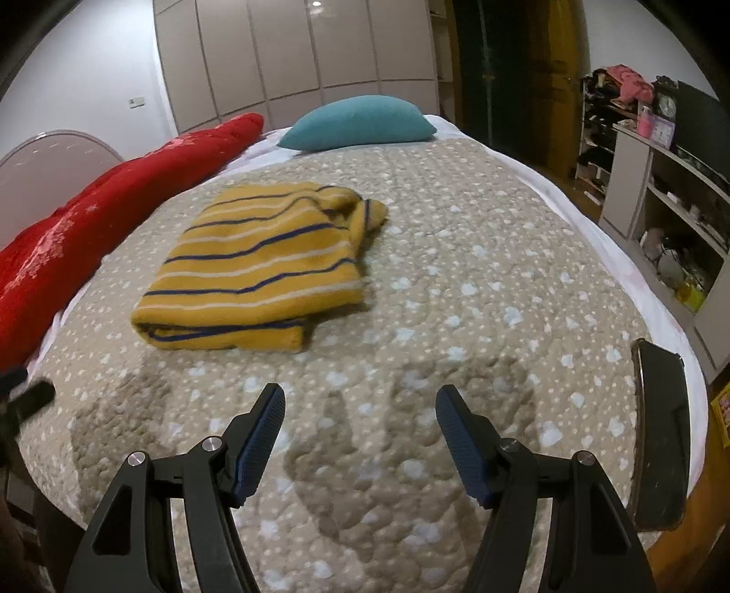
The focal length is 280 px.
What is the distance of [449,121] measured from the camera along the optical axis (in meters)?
2.11

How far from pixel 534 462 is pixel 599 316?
20.7cm

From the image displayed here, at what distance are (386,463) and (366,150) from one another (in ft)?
2.10

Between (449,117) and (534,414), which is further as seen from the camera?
(449,117)

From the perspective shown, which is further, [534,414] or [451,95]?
[451,95]

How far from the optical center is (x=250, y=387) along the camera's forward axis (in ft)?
0.61

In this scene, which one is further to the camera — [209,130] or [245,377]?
[209,130]

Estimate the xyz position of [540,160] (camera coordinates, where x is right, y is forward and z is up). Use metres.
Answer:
(1.741, 2.003, 1.474)

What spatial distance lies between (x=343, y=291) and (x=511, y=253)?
0.18 metres

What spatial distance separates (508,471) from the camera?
0.06 metres

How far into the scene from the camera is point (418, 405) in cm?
16.3

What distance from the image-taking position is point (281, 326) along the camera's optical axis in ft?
0.66

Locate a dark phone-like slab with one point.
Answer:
(662,434)

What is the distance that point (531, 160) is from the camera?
2098 millimetres

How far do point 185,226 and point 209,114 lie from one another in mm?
2022

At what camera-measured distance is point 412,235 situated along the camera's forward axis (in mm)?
297

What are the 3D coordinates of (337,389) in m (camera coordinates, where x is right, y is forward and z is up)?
(-0.015, 0.179, -0.050)

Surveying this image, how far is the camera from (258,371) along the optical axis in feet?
0.65
